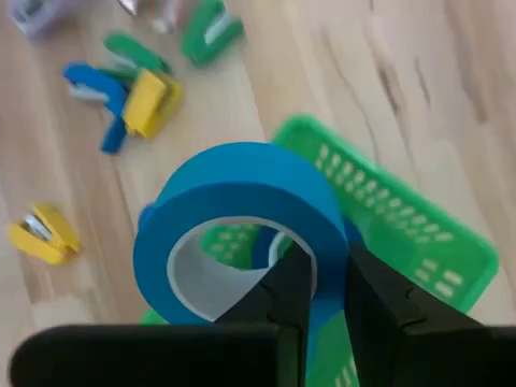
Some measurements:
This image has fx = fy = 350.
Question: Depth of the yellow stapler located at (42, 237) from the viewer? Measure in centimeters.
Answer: 20.8 cm

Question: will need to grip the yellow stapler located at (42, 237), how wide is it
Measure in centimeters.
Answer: 3.6 cm

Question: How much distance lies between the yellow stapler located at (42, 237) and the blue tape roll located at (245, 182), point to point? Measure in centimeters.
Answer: 18.8 cm

